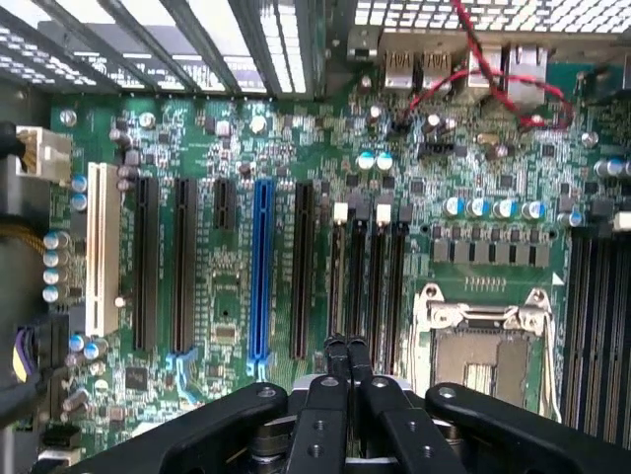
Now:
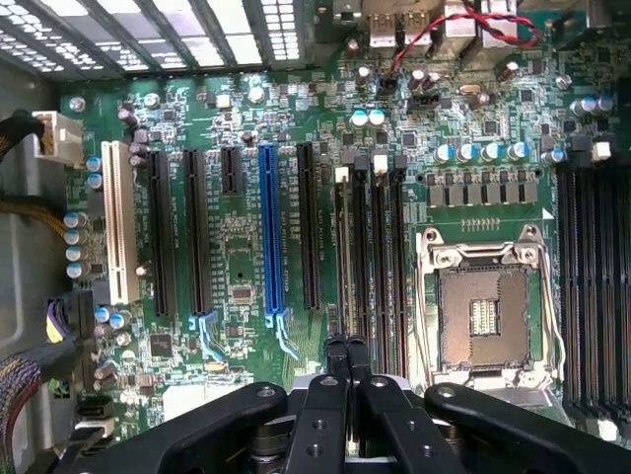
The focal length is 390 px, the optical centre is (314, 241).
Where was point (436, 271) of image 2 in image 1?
[432, 330]
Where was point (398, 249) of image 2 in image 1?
[395, 302]
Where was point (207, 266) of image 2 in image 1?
[191, 300]
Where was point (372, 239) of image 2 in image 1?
[367, 289]
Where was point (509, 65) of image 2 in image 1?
[533, 117]
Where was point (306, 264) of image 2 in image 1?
[295, 308]
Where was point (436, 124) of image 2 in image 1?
[448, 173]
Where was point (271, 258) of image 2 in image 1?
[259, 298]
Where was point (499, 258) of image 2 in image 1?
[501, 322]
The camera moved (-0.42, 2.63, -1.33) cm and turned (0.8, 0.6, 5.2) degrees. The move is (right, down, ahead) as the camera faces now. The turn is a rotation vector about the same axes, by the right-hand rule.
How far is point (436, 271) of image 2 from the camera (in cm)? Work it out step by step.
Same point in image 1: (432, 330)
Lens distortion: small
Corrected for the turn = (432, 330) rotated by (-0.8, -0.6, -5.2) degrees = (436, 325)
Shift in y = 325 - 271 = 54 px
Pixels from centre = 325 - 241 = 84 px
Depth = (focal length * move down - pixels from centre * move ahead) / shift = (390 * 2.63 - 84 * (-1.33)) / 54 = (1025.7 - (-111.72)) / 54 = 1137.42 / 54 = 21.1 cm
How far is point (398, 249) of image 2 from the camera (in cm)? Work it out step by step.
Same point in image 1: (395, 302)
Lens distortion: small
Corrected for the turn = (395, 302) rotated by (-0.8, -0.6, -5.2) degrees = (396, 300)
Shift in y = 300 - 249 = 51 px
Pixels from centre = 300 - 241 = 59 px
Depth = (focal length * move down - pixels from centre * move ahead) / shift = (390 * 2.63 - 59 * (-1.33)) / 51 = (1025.7 - (-78.47)) / 51 = 1104.17 / 51 = 21.7 cm
